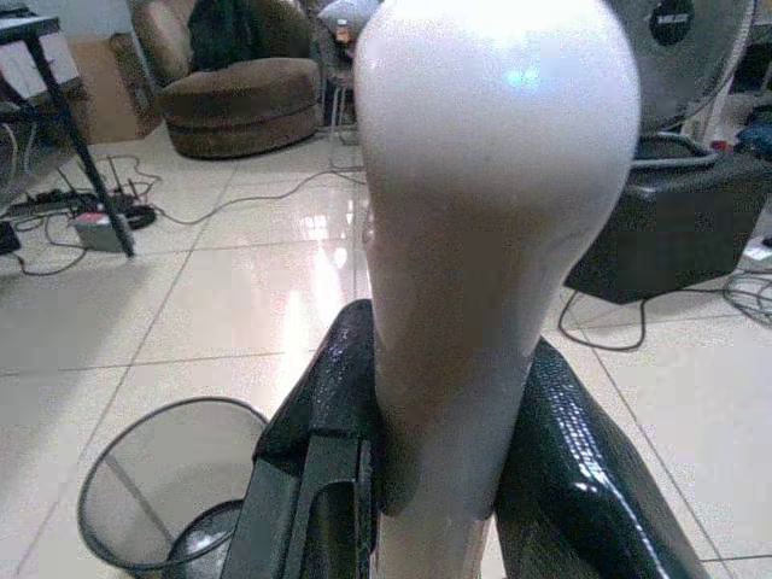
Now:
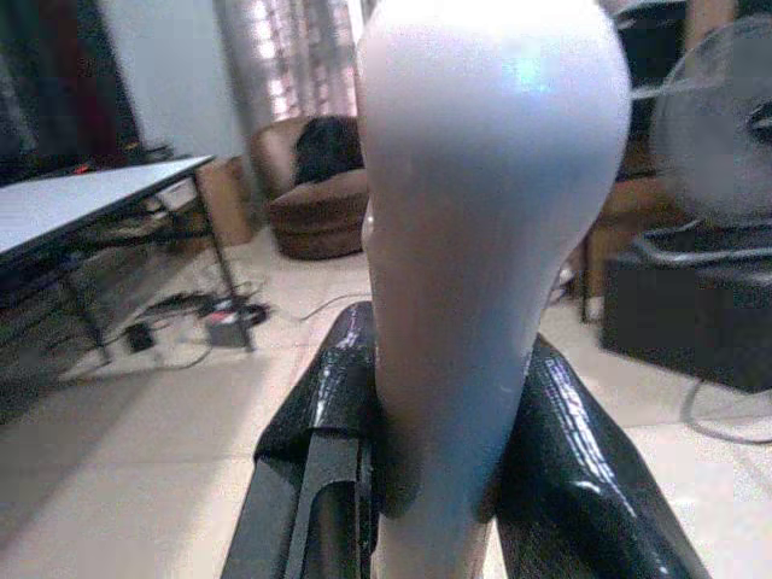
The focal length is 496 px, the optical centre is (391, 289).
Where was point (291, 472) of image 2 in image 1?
on the gripper
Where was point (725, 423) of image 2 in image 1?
[591, 332]
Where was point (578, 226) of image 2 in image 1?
on the gripper
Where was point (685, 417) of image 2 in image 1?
[561, 326]
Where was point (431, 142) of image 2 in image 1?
moved
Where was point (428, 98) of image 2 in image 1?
moved
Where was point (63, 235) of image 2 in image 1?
out of view
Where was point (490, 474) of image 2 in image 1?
on the gripper
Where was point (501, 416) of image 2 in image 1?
on the gripper
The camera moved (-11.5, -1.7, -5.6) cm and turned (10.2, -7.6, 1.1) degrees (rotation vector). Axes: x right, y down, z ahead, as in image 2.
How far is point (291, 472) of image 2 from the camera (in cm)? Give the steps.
Match in image 1: it moves with the camera, so can't triangulate
Estimated depth ≈ 6.1 cm
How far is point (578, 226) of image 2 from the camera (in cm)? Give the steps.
Match in image 1: it moves with the camera, so can't triangulate
Estimated depth ≈ 6.5 cm
